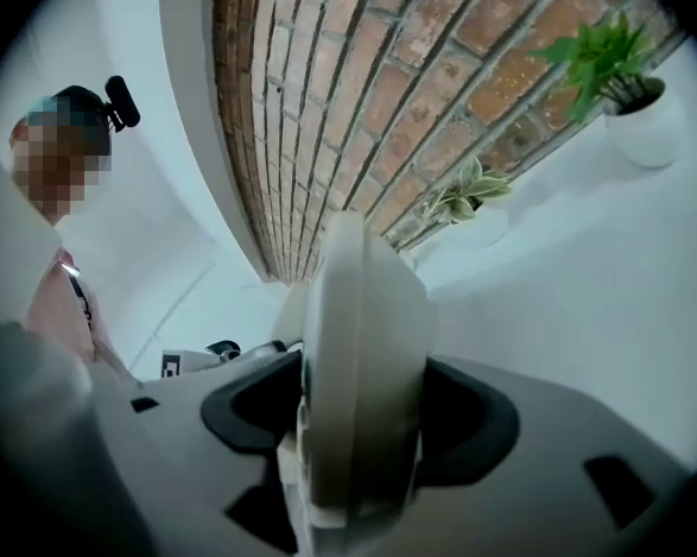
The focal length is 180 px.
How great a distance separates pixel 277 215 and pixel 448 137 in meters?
0.670

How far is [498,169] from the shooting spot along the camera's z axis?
0.169 metres

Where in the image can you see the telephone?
[361,346]

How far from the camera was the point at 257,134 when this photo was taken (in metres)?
0.370

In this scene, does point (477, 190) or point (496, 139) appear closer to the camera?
point (477, 190)

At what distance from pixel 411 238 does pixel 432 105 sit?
254mm

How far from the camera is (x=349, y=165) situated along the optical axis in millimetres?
313

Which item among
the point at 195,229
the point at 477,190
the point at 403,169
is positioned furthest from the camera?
the point at 195,229

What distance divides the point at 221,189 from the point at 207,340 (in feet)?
6.148

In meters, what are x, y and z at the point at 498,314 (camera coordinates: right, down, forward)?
(0.106, 0.027, 0.105)

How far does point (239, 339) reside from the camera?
5.918 feet

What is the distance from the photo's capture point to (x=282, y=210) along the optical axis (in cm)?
63.3

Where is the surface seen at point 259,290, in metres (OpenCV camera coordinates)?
(-1.031, 0.147, 1.970)

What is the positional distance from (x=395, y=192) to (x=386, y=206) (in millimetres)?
41

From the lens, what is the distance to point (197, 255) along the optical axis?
1.861 meters

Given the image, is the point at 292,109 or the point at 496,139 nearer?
the point at 496,139

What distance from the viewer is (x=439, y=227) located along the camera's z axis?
1.001ft

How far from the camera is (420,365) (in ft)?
0.293
